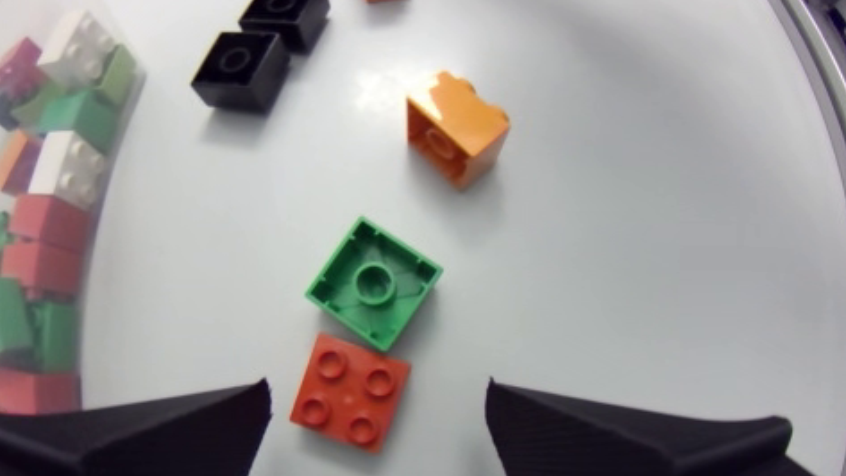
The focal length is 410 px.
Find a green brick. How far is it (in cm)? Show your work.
Position in the image: (371, 287)
Edge pixels: (332, 254), (414, 312)
Apparent span = sqrt((414 - 332)^2 + (312 - 254)^2) = 100 px
True span ≈ 3.2 cm
Distance from the camera = focal length * true span / apparent span = 410 * 3.2 / 100 = 13.1 cm
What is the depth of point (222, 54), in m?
0.15
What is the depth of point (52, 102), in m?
0.12
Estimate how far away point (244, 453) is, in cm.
9.8
